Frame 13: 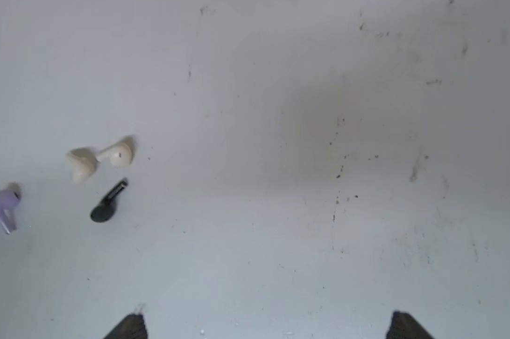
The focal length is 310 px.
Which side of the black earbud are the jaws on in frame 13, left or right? right
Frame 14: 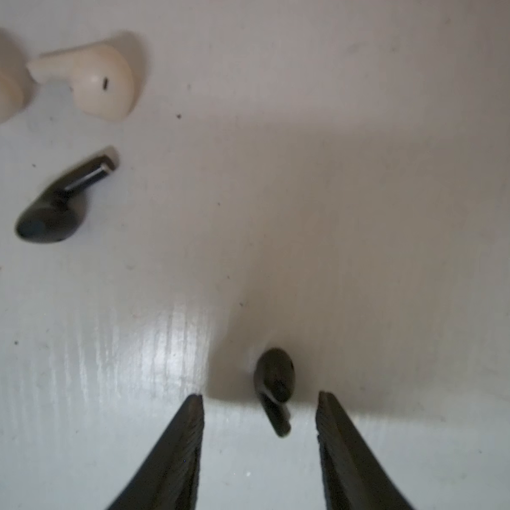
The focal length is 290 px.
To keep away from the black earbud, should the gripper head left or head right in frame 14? right
